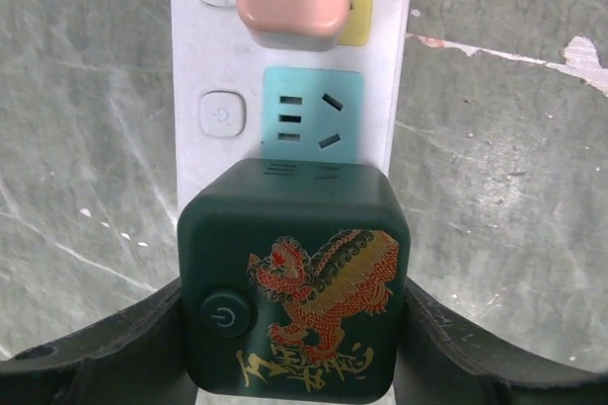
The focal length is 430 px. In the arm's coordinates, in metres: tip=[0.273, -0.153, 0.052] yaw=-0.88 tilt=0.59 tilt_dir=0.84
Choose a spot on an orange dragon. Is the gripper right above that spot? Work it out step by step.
Orange dragon: at (328, 285)
Where the gripper would land: (299, 273)
Gap right in the picture ≈ 0.013 m
Gap up in the picture ≈ 0.018 m (measured in the arm's xy plane; from this camera angle, the point appears below the landing spot)
Picture right, in the arm's axes = (cos(yaw), sin(yaw)) = (cos(-0.88), sin(-0.88)) = (0.637, -0.771)
Picture up, in the arm's axes = (-sin(yaw), cos(yaw)) = (0.771, 0.637)
Move = gap right * picture right + gap up * picture up = 0.013 * (0.637, -0.771) + 0.018 * (0.771, 0.637) = (0.022, 0.001) m
Target = tip + move = (0.273, -0.153) + (0.022, 0.001) = (0.295, -0.152) m
Distance to move = sqrt(0.022^2 + 0.001^2) = 0.022 m
Lined up (within 0.02 m)? 0.022 >= 0.02, so no
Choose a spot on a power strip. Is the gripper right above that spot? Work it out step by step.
Power strip: at (255, 103)
Where the gripper would land: (299, 273)
Gap right in the picture ≈ -0.018 m
Gap up in the picture ≈ 0.057 m
Picture right, in the arm's axes = (cos(yaw), sin(yaw)) = (cos(-0.88), sin(-0.88)) = (0.637, -0.771)
Picture up, in the arm's axes = (-sin(yaw), cos(yaw)) = (0.771, 0.637)
Move = gap right * picture right + gap up * picture up = -0.018 * (0.637, -0.771) + 0.057 * (0.771, 0.637) = (0.032, 0.050) m
Target = tip + move = (0.273, -0.153) + (0.032, 0.050) = (0.305, -0.103) m
Distance to move = sqrt(0.032^2 + 0.050^2) = 0.059 m
Lined up (within 0.02 m)? 0.059 >= 0.02, so no
